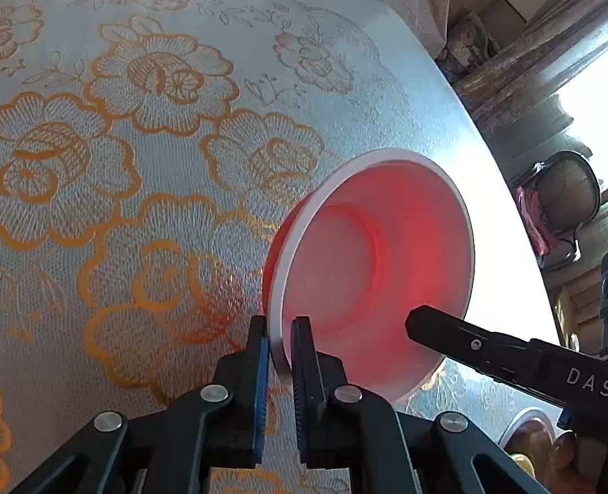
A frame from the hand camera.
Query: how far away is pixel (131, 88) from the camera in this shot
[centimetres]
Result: 19.0 cm
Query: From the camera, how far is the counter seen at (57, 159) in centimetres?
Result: 15.0 cm
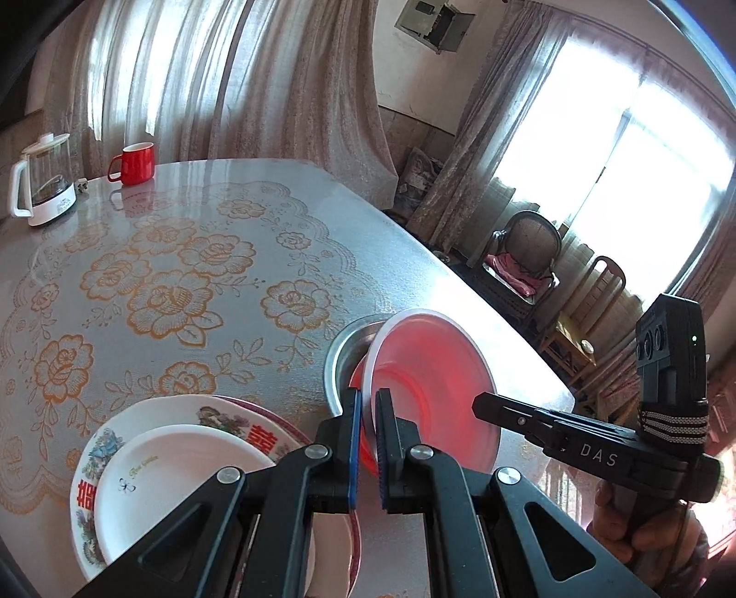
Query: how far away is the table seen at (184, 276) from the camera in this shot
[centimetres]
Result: 30.6 cm
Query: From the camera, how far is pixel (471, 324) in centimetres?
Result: 43.7 cm
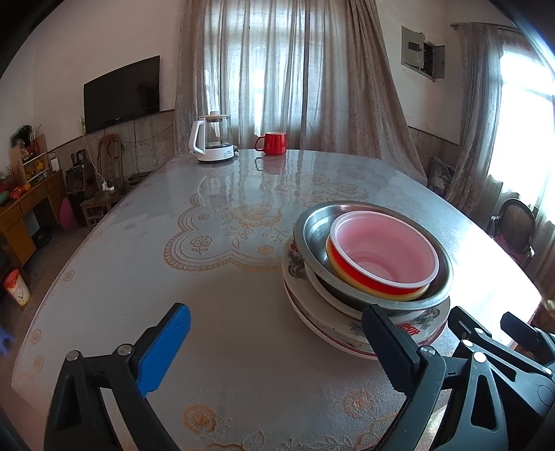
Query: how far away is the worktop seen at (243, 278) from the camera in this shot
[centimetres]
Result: 24.2 cm
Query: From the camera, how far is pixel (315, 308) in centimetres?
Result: 16.5 cm
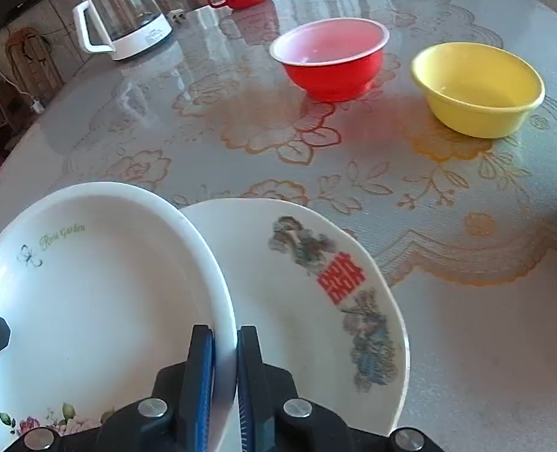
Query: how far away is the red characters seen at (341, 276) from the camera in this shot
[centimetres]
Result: 17.2 cm
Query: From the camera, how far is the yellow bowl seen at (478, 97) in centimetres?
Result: 28.5 cm
